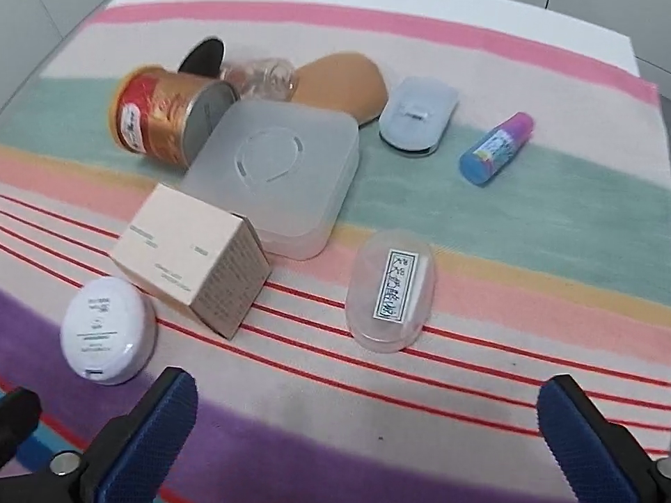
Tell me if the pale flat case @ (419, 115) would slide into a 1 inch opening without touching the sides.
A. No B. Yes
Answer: A. No
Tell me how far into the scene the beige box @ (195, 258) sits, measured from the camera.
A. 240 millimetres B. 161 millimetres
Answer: B. 161 millimetres
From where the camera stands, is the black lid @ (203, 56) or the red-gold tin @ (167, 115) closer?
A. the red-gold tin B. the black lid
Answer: A. the red-gold tin
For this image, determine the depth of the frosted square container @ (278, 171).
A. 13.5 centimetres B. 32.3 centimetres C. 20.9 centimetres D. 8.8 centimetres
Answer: C. 20.9 centimetres
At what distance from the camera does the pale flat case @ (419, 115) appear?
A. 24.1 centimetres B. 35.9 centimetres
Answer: A. 24.1 centimetres
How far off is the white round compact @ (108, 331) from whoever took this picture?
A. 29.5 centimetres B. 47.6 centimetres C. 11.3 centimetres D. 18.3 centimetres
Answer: D. 18.3 centimetres
